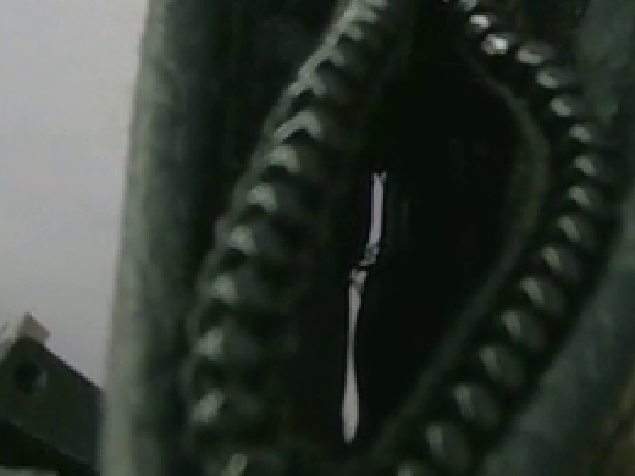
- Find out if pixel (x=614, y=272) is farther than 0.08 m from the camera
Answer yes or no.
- No.
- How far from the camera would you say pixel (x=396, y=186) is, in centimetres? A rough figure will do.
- Looks like 8 cm.
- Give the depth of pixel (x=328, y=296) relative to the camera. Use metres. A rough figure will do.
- 0.07 m.
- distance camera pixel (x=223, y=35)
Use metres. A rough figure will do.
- The depth is 0.07 m.
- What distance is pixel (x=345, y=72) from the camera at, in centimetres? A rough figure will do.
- About 7 cm from the camera.
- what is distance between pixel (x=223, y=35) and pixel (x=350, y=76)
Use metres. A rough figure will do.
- Roughly 0.01 m.
